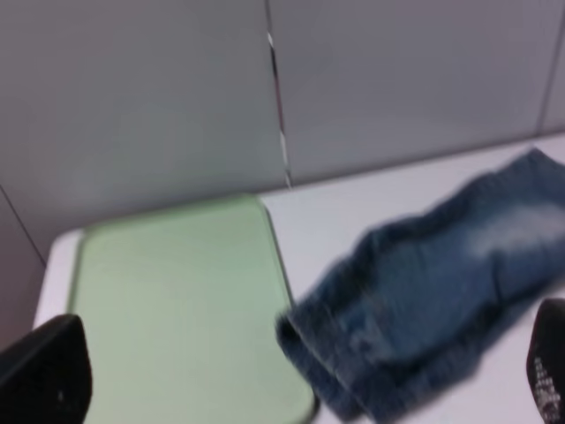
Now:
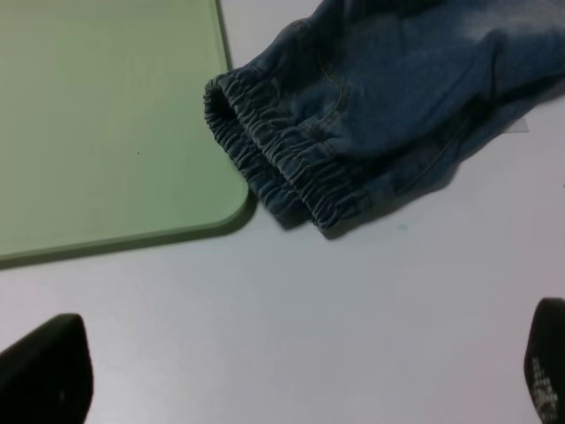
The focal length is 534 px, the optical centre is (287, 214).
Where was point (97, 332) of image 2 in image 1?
out of view
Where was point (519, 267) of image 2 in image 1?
out of view
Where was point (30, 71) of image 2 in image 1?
[155, 393]
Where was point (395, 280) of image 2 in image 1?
out of view
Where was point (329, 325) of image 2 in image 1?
out of view
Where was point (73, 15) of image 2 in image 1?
[184, 342]
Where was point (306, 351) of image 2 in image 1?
out of view
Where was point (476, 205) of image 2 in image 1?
out of view
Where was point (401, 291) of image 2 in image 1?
out of view
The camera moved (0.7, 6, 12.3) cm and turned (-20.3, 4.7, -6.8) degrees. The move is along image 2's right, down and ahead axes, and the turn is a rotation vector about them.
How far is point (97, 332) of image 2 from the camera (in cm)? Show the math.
Match in image 1: out of view, so can't triangulate
Estimated depth ≈ 29.4 cm
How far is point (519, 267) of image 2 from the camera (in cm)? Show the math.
Match in image 1: out of view, so can't triangulate
Estimated depth ≈ 30.4 cm
